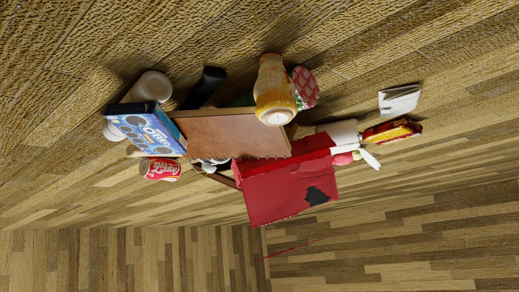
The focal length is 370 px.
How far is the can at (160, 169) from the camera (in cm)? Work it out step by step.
Opposite edges: (138, 167), (181, 170)
Actual size: about 11.8 cm
Apparent size = sqrt((181 - 138)^2 + (170 - 167)^2) = 43 px
Depth = focal length * actual size / apparent size = 370 * 11.8 / 43 = 101.5 cm
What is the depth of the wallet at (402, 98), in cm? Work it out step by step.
Opposite edges: (378, 101), (420, 94)
Actual size: about 8.9 cm
Apparent size = sqrt((420 - 378)^2 + (101 - 94)^2) = 43 px
Depth = focal length * actual size / apparent size = 370 * 8.9 / 43 = 76.6 cm
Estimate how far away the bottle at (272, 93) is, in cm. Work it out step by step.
Opposite edges: (269, 52), (277, 126)
Actual size: about 11.1 cm
Apparent size = sqrt((277 - 269)^2 + (126 - 52)^2) = 74 px
Depth = focal length * actual size / apparent size = 370 * 11.1 / 74 = 55.5 cm
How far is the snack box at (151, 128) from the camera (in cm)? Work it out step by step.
Opposite edges: (107, 106), (186, 153)
Actual size: about 15.5 cm
Apparent size = sqrt((186 - 107)^2 + (153 - 106)^2) = 92 px
Depth = focal length * actual size / apparent size = 370 * 15.5 / 92 = 62.3 cm
